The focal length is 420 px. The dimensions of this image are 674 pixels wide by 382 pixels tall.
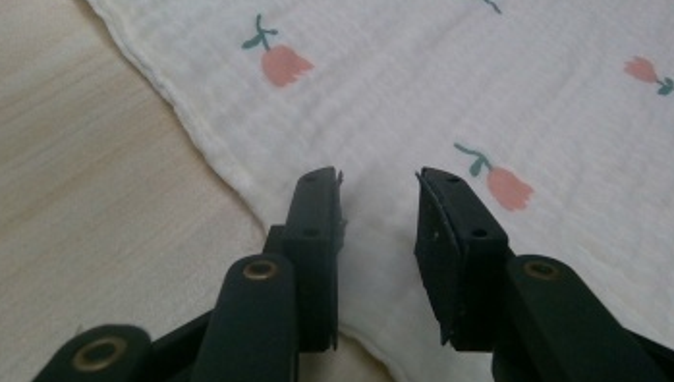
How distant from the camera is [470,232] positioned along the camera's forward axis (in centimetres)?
7.3

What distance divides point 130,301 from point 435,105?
0.368ft

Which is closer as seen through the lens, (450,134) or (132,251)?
(132,251)

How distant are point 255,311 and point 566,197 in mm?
123

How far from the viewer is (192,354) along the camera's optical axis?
0.215 feet

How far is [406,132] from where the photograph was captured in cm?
14.0

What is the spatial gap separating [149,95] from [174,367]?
88 mm

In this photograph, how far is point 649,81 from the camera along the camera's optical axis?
7.22 inches

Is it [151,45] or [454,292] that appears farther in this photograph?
[151,45]

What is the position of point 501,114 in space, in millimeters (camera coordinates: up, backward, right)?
(28, -153, 61)

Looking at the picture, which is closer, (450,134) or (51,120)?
(51,120)

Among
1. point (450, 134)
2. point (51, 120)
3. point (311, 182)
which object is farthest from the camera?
point (450, 134)

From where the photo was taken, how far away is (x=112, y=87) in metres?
0.122

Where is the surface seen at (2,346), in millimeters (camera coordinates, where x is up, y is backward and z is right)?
(-33, -90, -71)

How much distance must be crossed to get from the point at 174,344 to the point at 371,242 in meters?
0.065

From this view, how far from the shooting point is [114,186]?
0.110m

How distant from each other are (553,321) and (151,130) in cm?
10.9

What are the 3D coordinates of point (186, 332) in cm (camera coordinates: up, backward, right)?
(-2.2, -6.5, -2.3)

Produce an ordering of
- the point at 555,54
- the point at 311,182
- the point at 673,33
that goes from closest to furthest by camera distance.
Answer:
the point at 311,182 → the point at 555,54 → the point at 673,33

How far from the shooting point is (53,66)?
0.397 feet

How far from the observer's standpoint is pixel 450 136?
0.469ft

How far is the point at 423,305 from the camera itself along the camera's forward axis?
0.376 ft

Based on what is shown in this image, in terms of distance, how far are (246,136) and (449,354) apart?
8.3cm
